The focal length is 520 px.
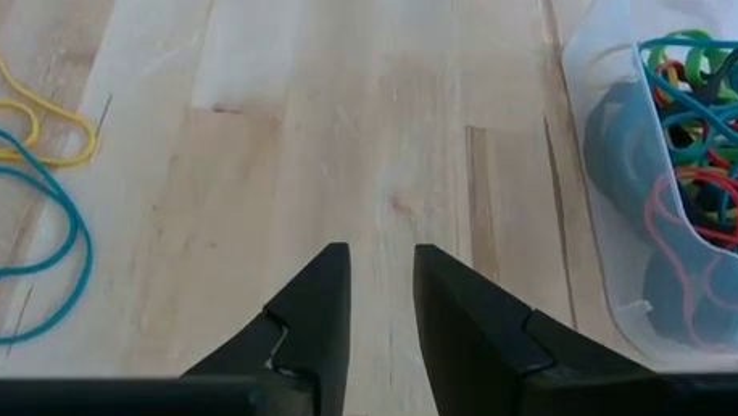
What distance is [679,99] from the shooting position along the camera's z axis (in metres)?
0.24

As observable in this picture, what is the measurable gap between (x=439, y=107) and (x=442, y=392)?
19.0 cm

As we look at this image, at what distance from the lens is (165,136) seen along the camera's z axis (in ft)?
0.73

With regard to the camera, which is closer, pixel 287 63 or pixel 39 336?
pixel 39 336

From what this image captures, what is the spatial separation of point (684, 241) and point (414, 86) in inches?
5.32

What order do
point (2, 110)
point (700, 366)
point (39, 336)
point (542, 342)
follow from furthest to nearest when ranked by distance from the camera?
point (700, 366)
point (2, 110)
point (39, 336)
point (542, 342)

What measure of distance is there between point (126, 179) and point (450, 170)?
143 millimetres

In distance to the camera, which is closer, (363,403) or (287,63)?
(363,403)

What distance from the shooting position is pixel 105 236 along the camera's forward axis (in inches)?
7.88

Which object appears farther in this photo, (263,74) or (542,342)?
(263,74)

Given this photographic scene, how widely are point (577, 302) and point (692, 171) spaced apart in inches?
2.86

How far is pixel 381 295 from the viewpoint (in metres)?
0.22

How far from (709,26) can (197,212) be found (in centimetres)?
33.2

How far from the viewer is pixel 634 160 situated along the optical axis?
0.23m

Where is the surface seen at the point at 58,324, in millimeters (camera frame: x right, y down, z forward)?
(-112, 42, 184)

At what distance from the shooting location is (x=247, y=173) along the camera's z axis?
224 millimetres

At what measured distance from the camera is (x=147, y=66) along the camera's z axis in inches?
9.22

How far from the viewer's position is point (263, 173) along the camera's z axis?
0.741 ft

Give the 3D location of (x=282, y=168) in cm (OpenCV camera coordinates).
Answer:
(-3.8, -1.8, 22.9)

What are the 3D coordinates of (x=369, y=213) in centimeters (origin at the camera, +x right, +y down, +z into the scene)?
(0.0, 0.2, 23.0)

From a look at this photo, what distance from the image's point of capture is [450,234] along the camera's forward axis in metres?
0.23

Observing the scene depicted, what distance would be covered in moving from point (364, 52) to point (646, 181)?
143 mm

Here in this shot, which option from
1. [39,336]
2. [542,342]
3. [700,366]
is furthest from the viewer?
[700,366]
